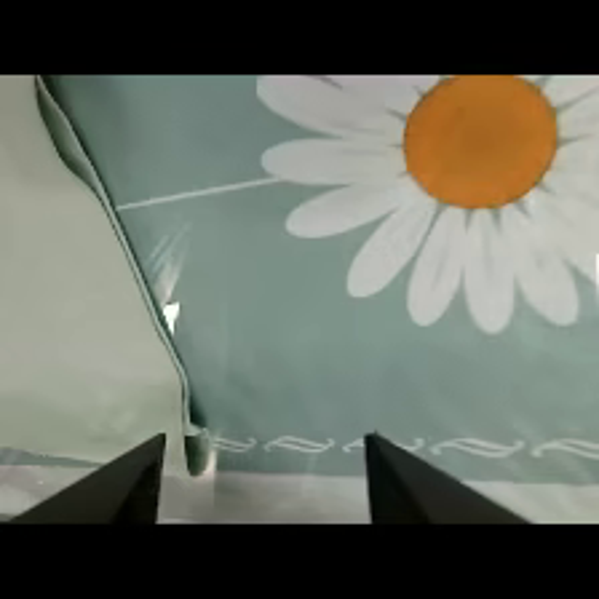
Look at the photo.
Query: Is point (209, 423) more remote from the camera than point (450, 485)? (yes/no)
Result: yes
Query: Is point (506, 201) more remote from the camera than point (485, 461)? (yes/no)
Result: no
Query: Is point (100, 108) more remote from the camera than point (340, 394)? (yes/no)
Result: no
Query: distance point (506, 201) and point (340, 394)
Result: ~10.4 cm
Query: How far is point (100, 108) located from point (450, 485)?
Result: ~15.6 cm
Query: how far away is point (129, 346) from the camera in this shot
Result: ~26.7 cm
